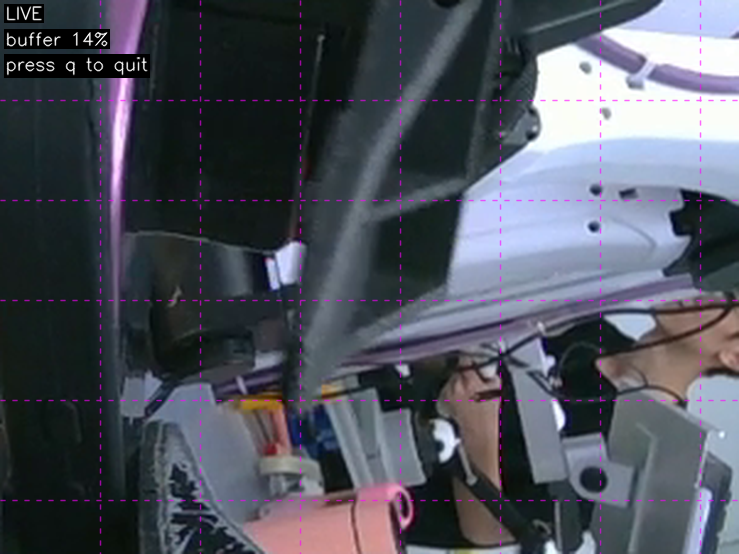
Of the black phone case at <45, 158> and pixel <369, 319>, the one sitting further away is pixel <369, 319>.
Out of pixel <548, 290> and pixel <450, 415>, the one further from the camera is pixel <450, 415>.
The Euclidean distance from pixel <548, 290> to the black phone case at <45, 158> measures 501 mm.
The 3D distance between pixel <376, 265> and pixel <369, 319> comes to 17 mm.
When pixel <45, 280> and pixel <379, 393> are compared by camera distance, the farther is pixel <379, 393>.
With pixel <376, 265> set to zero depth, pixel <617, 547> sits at 809 mm.
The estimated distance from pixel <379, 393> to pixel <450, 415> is 122 mm.
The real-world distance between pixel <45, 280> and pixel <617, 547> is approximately 995 mm.
